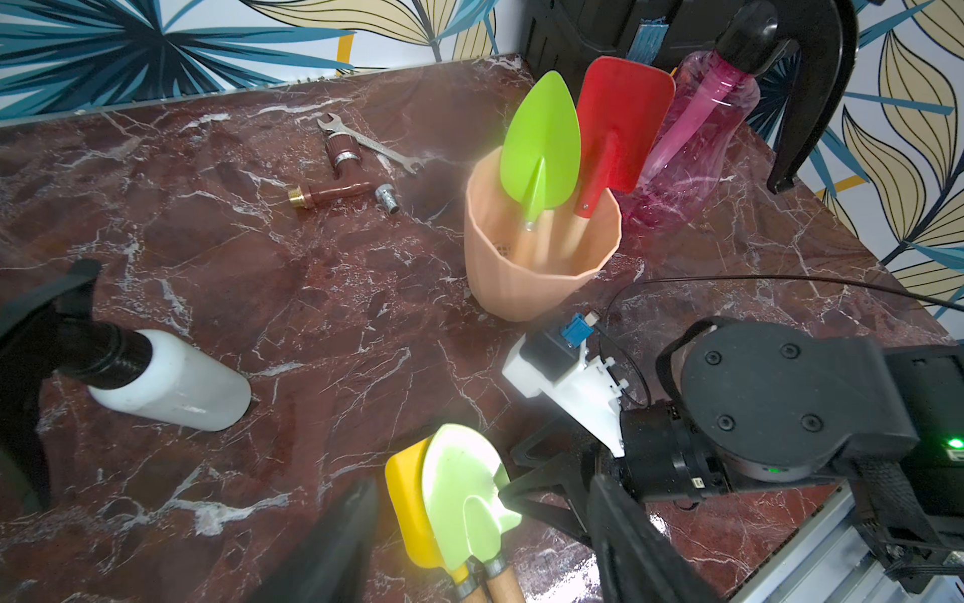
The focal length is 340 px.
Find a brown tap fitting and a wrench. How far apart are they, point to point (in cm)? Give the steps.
Brown tap fitting: at (353, 183), depth ~ 39.0 cm
Wrench: at (416, 164), depth ~ 44.3 cm
Difference across the image ~ 7.5 cm
Depth difference = 44.3 - 39.0 = 5.3 cm
Total distance = sqrt(difference across the image**2 + depth difference**2) = sqrt(7.5**2 + 5.3**2) = 9.2 cm
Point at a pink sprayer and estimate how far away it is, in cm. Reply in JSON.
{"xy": [718, 91], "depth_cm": 31.9}
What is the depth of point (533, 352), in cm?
21.7
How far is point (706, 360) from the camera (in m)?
0.160
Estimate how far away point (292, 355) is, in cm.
32.2
